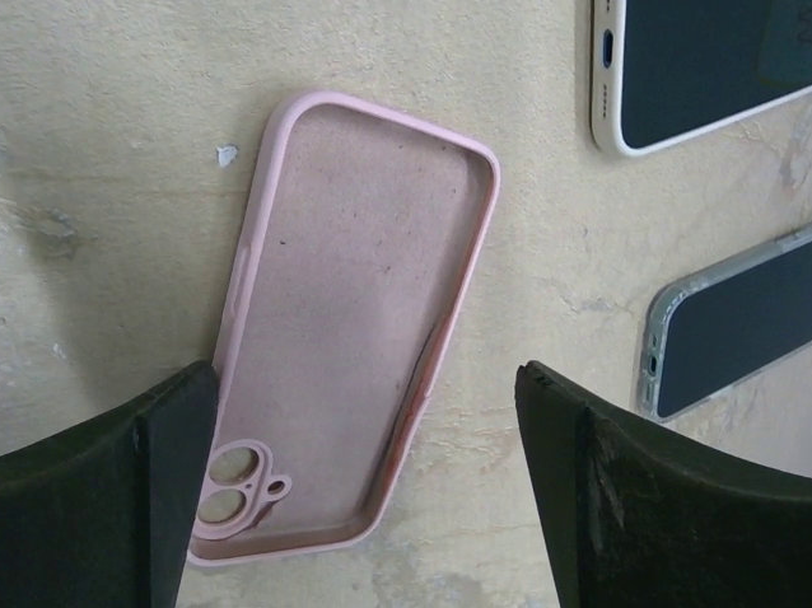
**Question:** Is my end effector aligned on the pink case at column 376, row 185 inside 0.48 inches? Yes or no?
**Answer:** No.

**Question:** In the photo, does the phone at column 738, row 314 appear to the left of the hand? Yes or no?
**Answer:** No.

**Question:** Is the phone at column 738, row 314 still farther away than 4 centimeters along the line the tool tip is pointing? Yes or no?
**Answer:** Yes.

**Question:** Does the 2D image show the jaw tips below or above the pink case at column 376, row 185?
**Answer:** Below.

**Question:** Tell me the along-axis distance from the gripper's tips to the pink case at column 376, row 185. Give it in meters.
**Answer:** 0.051

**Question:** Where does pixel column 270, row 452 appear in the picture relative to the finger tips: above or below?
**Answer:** Below.

